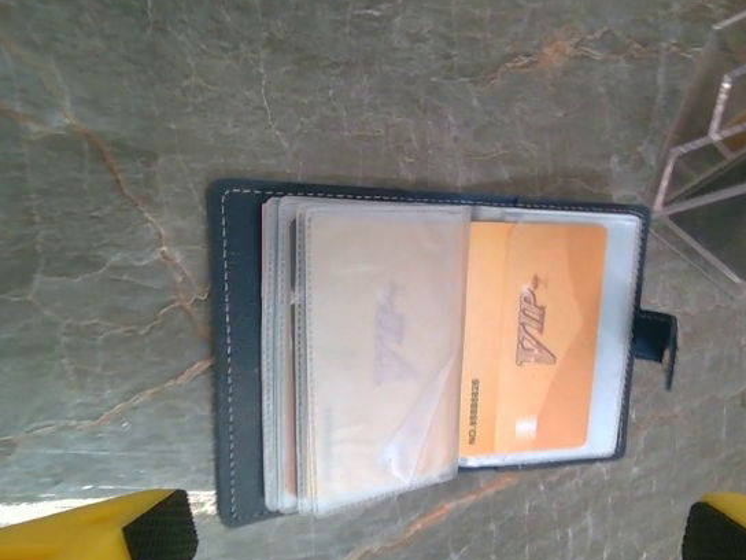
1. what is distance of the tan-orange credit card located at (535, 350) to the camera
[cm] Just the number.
19.8
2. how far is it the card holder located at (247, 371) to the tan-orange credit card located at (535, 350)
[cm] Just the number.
10.1
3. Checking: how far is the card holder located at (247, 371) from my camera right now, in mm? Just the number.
155
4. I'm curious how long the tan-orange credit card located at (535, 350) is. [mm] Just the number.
85
